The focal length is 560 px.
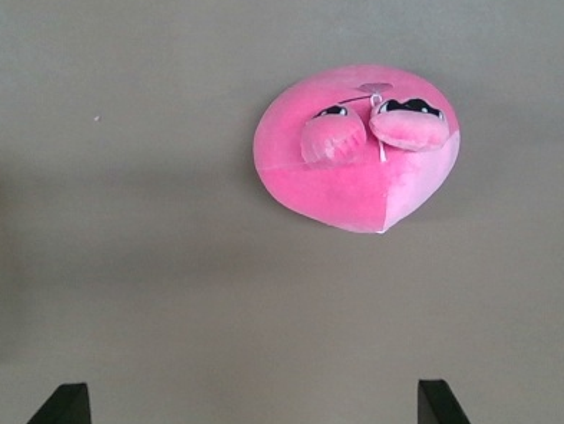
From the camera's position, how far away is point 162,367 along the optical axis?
2.157ft

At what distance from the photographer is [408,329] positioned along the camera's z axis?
0.629 m

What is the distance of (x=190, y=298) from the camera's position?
63.5 centimetres

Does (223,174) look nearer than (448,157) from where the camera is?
No

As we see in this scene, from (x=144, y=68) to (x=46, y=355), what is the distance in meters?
0.356

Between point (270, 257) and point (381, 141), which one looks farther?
point (270, 257)

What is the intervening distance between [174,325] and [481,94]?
0.421 meters

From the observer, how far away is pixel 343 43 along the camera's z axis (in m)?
0.556

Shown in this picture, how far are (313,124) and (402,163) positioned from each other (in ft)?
0.261

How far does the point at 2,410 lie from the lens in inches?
26.93

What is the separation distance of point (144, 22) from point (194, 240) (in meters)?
0.237

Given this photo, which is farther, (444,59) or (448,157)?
(444,59)

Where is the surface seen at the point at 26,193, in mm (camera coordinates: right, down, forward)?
(-282, -21, 615)

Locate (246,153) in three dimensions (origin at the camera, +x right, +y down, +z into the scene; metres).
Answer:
(-0.038, -0.063, 0.590)

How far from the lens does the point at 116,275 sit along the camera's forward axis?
63.3 centimetres

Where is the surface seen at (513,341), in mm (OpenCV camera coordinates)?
(260, 145, 624)

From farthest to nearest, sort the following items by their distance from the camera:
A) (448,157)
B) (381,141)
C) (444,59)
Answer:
(444,59) → (448,157) → (381,141)

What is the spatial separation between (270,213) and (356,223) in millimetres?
151

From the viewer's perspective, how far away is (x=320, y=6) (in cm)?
54.9

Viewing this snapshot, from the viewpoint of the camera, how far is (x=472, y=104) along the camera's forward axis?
56.3 cm

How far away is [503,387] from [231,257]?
344 millimetres

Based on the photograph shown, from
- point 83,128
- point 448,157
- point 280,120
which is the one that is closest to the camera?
point 448,157

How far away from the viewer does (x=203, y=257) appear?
62.2 cm
